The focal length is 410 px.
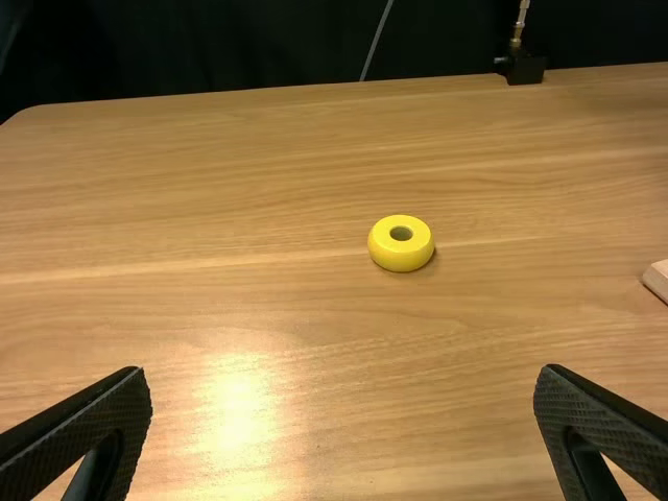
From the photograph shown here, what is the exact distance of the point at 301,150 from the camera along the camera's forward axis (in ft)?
1.426

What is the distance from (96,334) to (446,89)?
49.1cm

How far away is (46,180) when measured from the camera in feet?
1.352

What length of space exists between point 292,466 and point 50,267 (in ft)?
0.817

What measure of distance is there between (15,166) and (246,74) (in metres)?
0.385

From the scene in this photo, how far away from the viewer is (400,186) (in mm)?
378

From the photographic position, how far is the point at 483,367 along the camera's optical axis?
235mm

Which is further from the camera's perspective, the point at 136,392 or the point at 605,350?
the point at 605,350

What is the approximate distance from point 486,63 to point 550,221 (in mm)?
458

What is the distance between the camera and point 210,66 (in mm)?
685

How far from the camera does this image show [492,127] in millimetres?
455

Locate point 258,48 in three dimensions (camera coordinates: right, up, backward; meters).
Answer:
(-0.131, 0.330, -0.670)

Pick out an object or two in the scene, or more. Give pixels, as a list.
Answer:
- yellow ring (400, 248)

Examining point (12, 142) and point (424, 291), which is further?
point (12, 142)

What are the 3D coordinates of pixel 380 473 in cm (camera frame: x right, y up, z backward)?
(2.1, -10.8, -19.5)

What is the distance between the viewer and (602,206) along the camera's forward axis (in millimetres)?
343

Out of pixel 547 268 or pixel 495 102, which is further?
pixel 495 102

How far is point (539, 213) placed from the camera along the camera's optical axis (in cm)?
33.8
